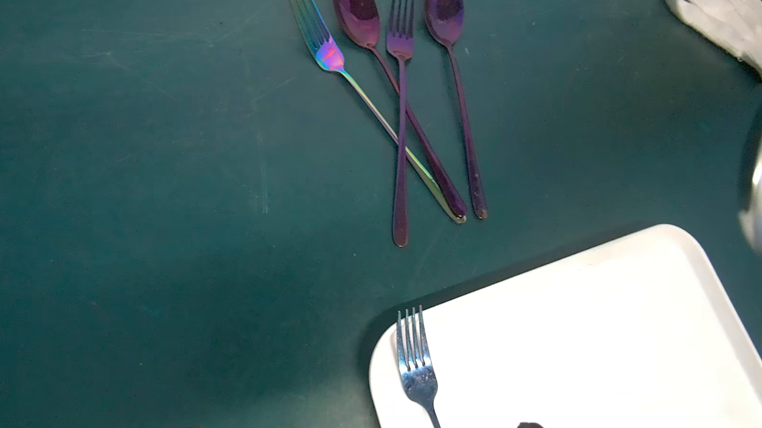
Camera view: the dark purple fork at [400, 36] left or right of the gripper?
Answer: Right
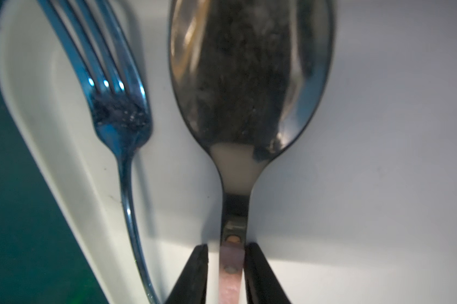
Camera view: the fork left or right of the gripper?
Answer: Left
